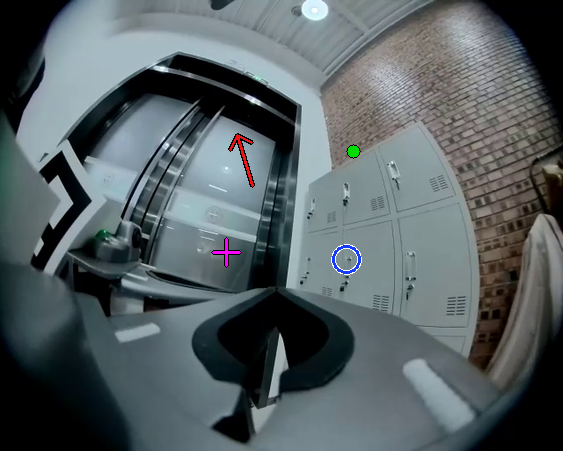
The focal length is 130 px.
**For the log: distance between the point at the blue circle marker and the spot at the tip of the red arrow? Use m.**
About 1.403 metres.

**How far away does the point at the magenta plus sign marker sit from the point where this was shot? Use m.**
About 0.878 metres.

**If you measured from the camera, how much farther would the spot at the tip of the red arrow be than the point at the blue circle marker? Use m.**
About 0.515 metres.

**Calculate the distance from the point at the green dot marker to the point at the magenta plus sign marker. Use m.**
About 1.602 metres.

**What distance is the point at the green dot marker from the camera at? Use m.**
About 1.267 metres.

